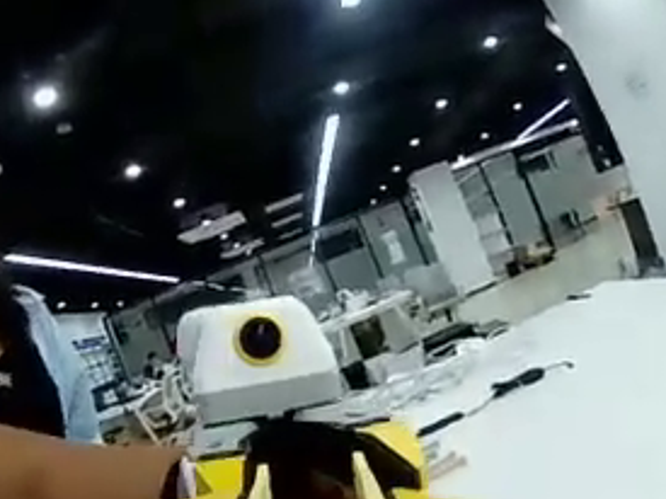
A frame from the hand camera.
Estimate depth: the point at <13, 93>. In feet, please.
7.9 feet
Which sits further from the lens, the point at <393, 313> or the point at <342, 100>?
the point at <393, 313>
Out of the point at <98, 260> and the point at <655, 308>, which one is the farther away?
the point at <98, 260>
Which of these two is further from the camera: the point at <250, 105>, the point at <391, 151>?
the point at <391, 151>
